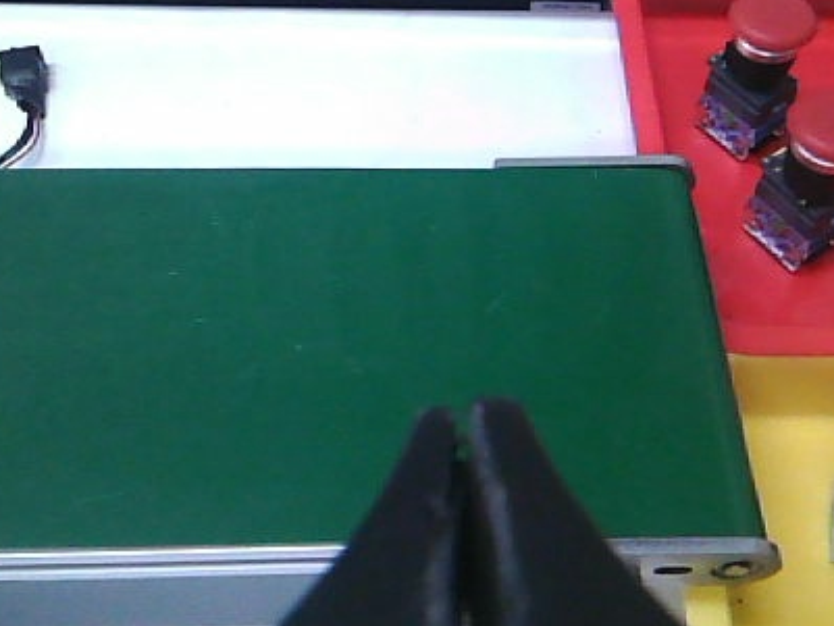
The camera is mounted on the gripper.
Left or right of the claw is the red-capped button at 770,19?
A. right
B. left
A. right
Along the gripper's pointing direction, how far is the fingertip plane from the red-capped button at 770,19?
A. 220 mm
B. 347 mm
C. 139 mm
B. 347 mm
